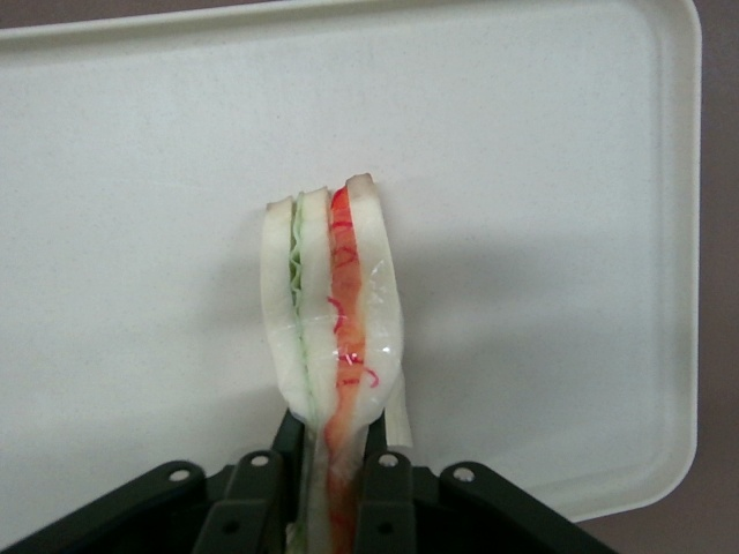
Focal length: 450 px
- need distance the tray at column 553, row 173 to the sandwich at column 336, row 312
Give it in inches.
= 5.1
- Say the depth of the tray at column 553, row 173. Give it in inches.
= 8.3
- So how far away from us is the sandwich at column 336, row 312 in this picture? Give it in inches.
= 6.0
- Would you say the spot at column 641, row 360 or the spot at column 337, row 147 is farther from the camera?
= spot at column 641, row 360
- Can you tell how far the spot at column 278, row 103 is from the camera? Give it in inches.
= 7.5
- Compare the spot at column 419, row 417 with the spot at column 96, row 50: which one is closer to the camera?
= spot at column 96, row 50
